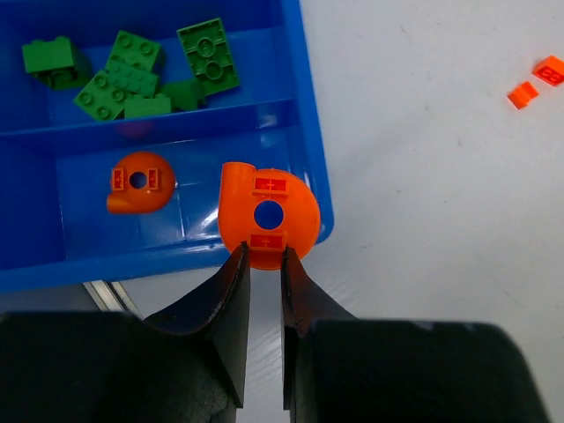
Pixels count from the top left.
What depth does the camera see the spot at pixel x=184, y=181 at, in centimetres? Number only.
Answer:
26.6
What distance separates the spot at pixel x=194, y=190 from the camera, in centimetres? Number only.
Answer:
26.6
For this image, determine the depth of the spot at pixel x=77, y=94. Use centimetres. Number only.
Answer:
24.2
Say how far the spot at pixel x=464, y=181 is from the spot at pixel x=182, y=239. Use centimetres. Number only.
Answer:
23.3
